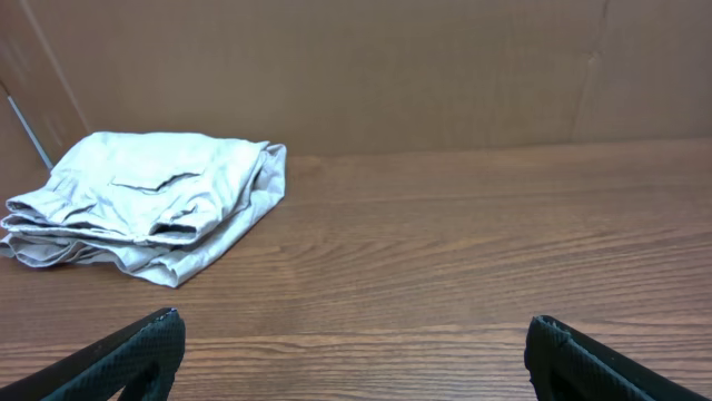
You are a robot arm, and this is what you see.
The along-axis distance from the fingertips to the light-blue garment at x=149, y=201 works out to 31.1 centimetres.
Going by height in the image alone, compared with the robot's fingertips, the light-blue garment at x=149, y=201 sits higher.
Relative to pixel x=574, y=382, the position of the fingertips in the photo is higher.
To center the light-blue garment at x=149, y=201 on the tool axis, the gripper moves 24.6 centimetres to the left and 11.5 centimetres down.
